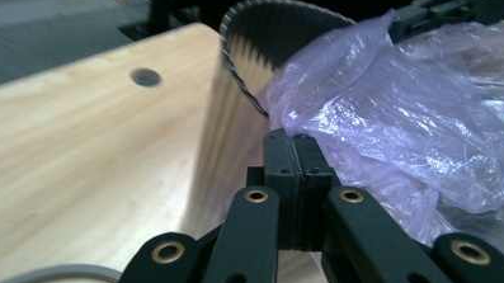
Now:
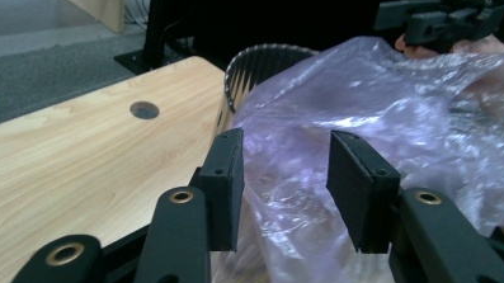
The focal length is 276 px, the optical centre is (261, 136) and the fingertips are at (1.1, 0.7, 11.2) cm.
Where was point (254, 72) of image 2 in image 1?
[253, 32]
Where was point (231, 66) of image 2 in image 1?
[226, 25]
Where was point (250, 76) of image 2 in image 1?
[249, 37]
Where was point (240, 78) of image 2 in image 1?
[238, 39]
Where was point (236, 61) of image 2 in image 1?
[232, 19]
